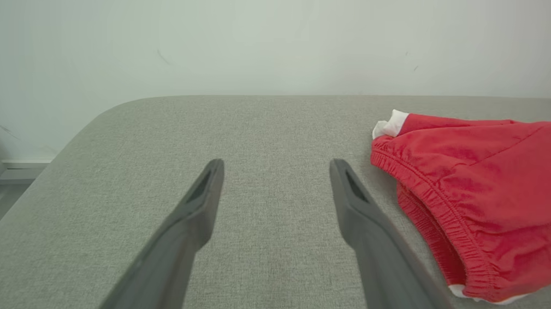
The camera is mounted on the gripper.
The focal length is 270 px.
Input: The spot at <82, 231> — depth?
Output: approx. 23.9 centimeters
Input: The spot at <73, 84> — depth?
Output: approx. 57.2 centimeters
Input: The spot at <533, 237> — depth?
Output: approx. 19.9 centimeters
